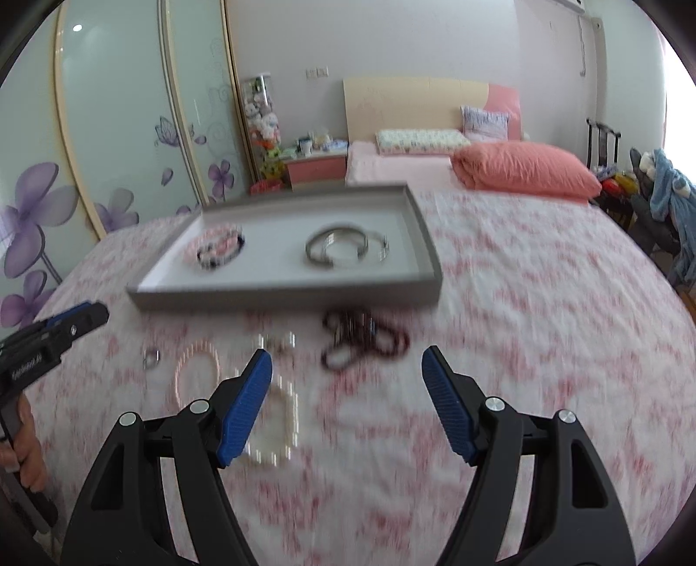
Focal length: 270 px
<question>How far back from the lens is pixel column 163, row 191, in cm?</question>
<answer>Somewhere near 112.1 cm.</answer>
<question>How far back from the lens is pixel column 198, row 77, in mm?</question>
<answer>That's 1172 mm.</answer>
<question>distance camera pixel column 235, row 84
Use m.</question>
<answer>Pixel column 235, row 84 sits about 1.627 m away.</answer>
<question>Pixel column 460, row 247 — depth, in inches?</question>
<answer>Approximately 10.9 in.</answer>
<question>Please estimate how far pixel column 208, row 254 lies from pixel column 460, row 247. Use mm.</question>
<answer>Roughly 298 mm in a straight line.</answer>
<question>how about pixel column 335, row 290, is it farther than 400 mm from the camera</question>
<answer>No.</answer>
